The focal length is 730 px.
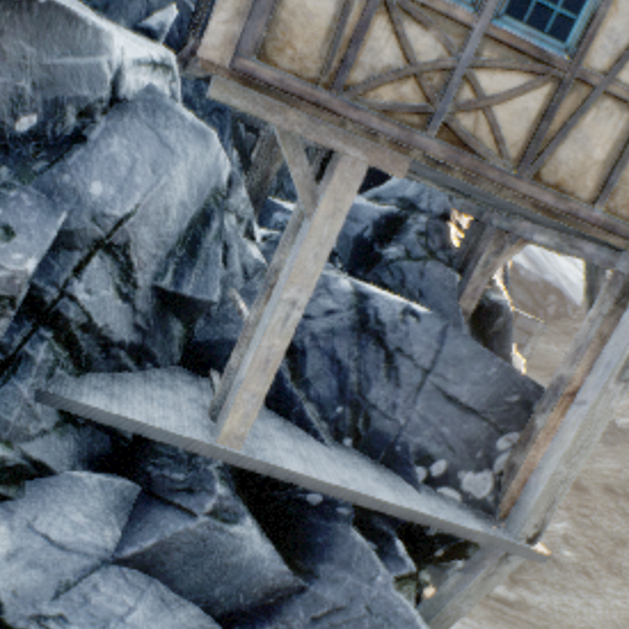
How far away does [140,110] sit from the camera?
265 inches

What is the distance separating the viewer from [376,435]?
327 inches

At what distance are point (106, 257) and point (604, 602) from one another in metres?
19.5

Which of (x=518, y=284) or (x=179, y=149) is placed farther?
(x=518, y=284)

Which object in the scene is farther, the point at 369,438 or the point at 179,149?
the point at 369,438

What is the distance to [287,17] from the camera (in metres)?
5.66

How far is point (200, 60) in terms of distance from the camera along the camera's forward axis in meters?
5.69

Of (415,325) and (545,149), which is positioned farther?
(415,325)

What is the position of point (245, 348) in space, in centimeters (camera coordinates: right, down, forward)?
(-70, 34, 700)

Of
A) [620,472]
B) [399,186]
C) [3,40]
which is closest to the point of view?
[3,40]

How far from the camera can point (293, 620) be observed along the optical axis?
280 inches

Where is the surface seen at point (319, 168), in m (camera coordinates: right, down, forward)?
(-0.01, -1.30, 6.68)

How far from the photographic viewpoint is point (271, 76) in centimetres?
570

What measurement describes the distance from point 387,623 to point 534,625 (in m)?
14.5

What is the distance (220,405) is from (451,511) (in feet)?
8.64

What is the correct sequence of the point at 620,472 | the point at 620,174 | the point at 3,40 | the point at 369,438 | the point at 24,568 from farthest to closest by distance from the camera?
1. the point at 620,472
2. the point at 369,438
3. the point at 620,174
4. the point at 24,568
5. the point at 3,40

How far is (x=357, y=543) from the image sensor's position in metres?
7.38

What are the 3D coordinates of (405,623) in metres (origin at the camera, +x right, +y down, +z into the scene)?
(0.81, 2.92, 7.06)

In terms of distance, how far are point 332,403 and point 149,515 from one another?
248cm

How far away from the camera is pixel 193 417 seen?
7.03 m

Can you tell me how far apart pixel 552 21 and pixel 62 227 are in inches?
167

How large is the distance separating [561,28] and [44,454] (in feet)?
18.5

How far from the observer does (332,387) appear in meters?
8.47
